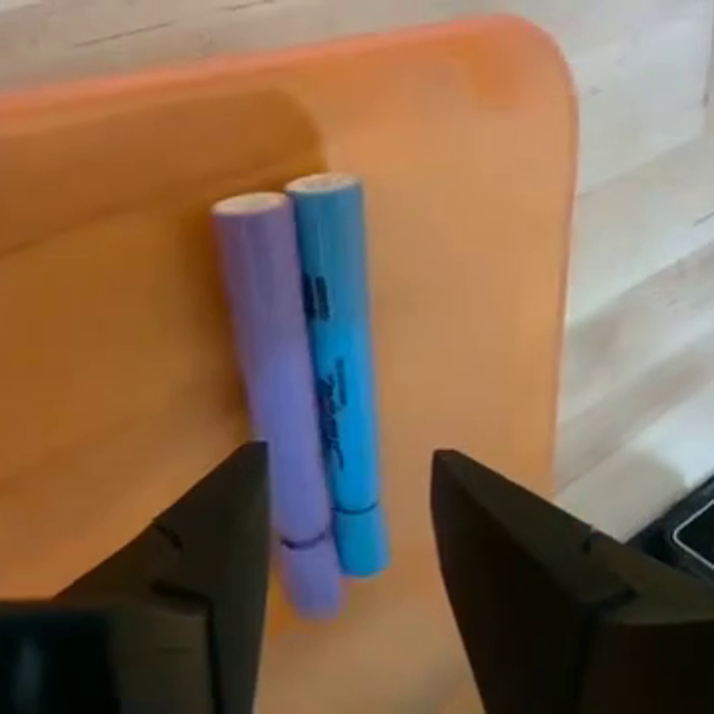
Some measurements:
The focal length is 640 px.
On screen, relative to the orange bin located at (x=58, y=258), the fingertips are lower.
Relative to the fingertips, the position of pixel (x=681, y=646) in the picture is lower.
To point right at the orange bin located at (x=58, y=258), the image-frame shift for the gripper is up.
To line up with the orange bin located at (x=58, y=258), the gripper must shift left.
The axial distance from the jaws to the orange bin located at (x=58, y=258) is 4 cm.
